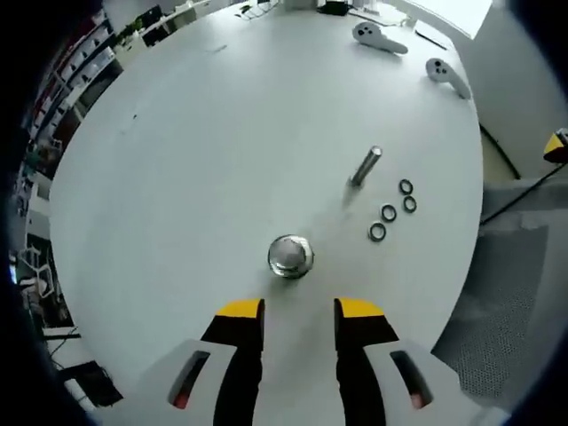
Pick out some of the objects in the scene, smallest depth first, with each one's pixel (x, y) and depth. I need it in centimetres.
- silver metal bolt: [374, 153]; 12.3 cm
- silver metal bolt: [292, 256]; 14.7 cm
- metal ring: [377, 232]; 16.9 cm
- metal ring: [388, 212]; 17.4 cm
- metal ring: [409, 204]; 17.6 cm
- metal ring: [406, 187]; 18.1 cm

